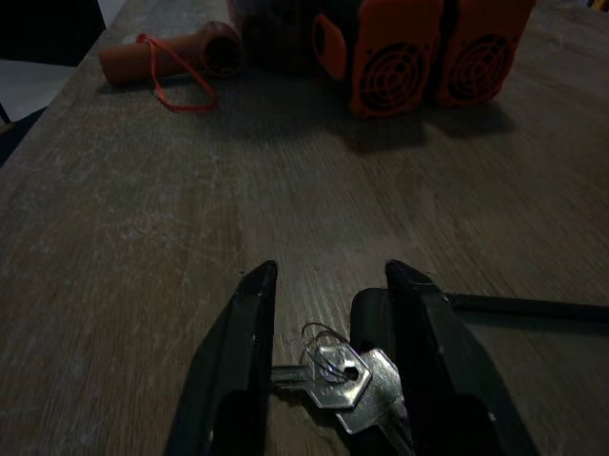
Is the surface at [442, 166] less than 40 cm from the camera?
Yes

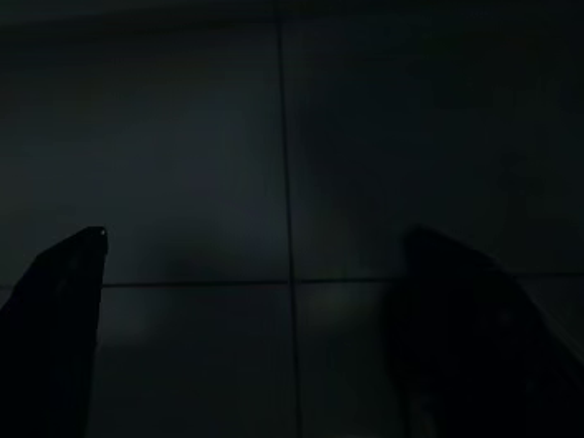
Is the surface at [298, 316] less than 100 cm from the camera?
Yes

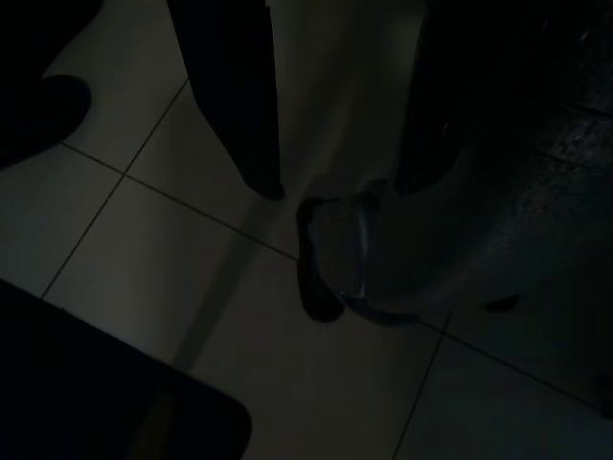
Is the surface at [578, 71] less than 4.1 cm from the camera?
No

